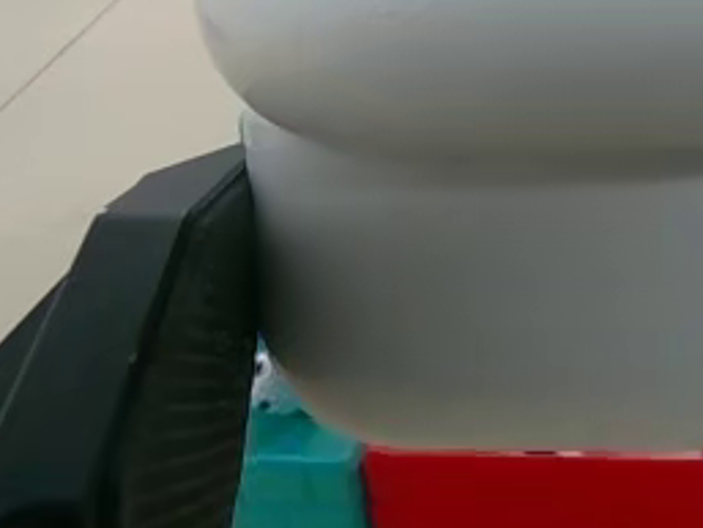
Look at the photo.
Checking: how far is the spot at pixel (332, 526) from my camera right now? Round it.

0.20 m

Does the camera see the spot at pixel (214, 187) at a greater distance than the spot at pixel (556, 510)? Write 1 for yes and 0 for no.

0

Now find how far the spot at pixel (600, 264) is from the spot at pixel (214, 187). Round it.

0.03 m

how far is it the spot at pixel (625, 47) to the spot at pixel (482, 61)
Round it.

0.01 m

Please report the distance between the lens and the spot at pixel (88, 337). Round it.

0.07 m

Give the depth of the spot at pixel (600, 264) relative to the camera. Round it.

0.08 m

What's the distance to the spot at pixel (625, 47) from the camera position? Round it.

0.07 m

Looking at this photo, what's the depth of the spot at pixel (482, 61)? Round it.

0.07 m

